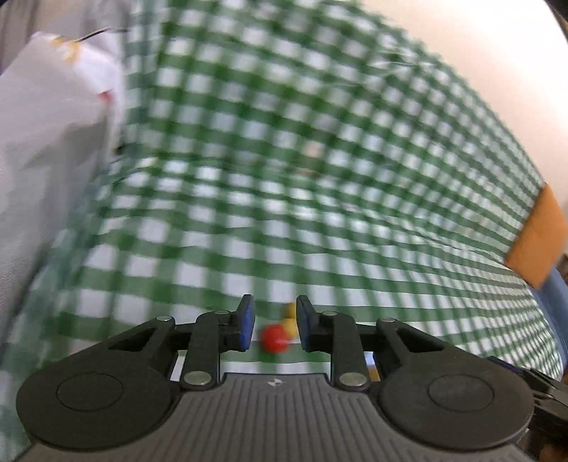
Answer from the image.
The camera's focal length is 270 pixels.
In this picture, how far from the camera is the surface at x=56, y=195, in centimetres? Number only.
21.1

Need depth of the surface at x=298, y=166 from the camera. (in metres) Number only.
0.517

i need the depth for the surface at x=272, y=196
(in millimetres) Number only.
481

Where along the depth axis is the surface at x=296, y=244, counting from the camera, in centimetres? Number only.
41.9

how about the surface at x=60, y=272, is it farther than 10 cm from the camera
Yes

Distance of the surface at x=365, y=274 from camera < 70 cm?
Yes

